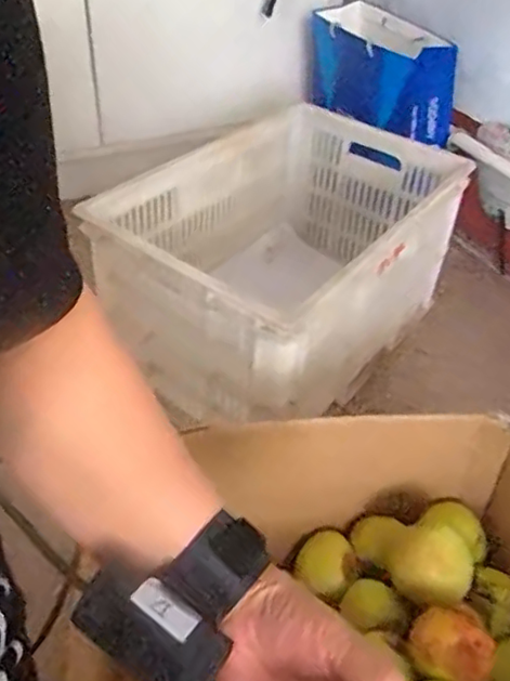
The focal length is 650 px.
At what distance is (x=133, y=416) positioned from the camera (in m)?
0.340

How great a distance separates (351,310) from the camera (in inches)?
29.13

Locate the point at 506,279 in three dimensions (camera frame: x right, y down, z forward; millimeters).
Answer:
(447, -109, 1138)

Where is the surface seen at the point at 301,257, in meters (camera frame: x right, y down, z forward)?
(0.085, -0.154, 1.170)

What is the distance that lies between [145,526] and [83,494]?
35mm

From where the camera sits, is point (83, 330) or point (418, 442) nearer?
point (83, 330)

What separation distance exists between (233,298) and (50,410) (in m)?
0.346

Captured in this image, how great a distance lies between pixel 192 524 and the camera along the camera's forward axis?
35.1 centimetres

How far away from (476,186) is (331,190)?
0.267 metres

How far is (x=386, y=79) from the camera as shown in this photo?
1070mm

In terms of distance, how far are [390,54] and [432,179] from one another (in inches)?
9.38

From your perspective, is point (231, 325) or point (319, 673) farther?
point (231, 325)

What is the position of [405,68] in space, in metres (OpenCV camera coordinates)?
(0.253, -0.457, 1.035)

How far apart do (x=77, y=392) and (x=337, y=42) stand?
98.7 cm

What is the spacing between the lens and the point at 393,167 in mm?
1005

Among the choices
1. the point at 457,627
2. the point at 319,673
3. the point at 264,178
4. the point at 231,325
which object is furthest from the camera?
the point at 264,178

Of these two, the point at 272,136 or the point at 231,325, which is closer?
the point at 231,325

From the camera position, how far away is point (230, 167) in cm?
97.5

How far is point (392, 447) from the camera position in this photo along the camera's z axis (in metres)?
0.767

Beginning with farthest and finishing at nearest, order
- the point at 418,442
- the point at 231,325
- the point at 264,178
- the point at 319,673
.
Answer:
the point at 264,178 → the point at 418,442 → the point at 231,325 → the point at 319,673

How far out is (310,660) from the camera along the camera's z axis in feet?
1.032

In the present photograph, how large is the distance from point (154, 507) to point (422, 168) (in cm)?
78.4

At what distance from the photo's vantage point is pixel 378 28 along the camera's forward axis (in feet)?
3.832
